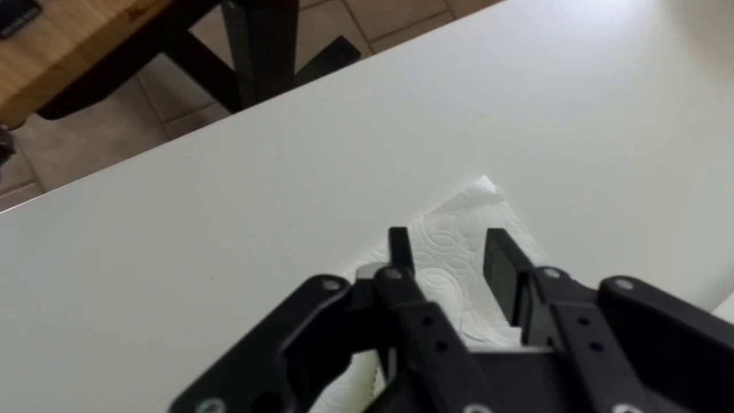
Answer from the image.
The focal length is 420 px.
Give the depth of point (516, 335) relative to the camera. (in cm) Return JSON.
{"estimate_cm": 39.0}
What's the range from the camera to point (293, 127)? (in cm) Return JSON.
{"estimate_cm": 39.5}
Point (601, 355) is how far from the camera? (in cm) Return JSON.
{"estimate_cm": 8.5}
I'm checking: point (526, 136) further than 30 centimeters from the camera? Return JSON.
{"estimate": true}
